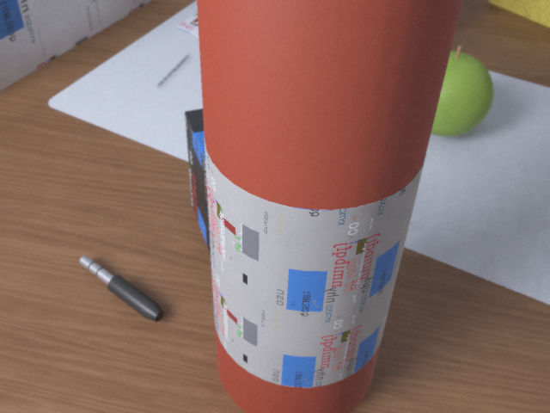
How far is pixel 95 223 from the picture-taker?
436 mm

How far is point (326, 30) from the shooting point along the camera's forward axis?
0.587ft

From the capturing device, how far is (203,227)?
42.2 centimetres

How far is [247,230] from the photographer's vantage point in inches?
9.60

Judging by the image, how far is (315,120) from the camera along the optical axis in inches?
7.86

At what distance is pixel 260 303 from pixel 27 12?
39.4cm

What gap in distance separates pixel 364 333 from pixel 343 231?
7.5 cm

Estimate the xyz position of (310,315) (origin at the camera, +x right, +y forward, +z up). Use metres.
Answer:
(0.015, 0.266, -0.045)

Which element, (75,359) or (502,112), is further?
(502,112)

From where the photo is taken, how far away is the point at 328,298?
0.853ft

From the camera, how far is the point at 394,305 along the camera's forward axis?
392 mm

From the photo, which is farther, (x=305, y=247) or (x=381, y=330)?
(x=381, y=330)

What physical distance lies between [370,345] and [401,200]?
0.094 meters

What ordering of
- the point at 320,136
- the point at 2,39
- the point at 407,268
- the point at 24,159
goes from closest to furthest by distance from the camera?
the point at 320,136
the point at 407,268
the point at 24,159
the point at 2,39

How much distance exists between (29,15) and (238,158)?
0.401 m

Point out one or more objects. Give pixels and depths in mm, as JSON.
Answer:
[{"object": "plug", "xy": [125, 291], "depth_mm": 380}]

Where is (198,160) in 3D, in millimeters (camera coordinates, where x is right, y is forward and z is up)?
(-45, 383, 27)

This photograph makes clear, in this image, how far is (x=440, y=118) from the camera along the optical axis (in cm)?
48.4
